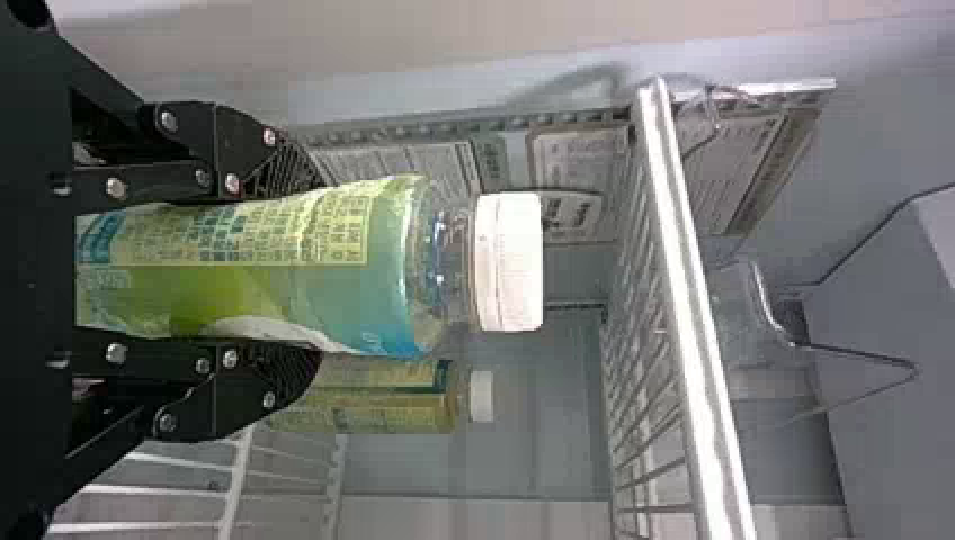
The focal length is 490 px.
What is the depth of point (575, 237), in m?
0.40
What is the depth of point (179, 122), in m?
0.12
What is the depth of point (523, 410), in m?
0.52
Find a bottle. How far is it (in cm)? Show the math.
Position in the image: (352, 266)
Endpoints: (309, 192), (309, 345)
Size in pixels = 345 - 192 = 153 px
Actual size: about 4.4 cm
Distance from the camera = focal length * actual size / size in pixels = 490 * 4.4 / 153 = 14.1 cm
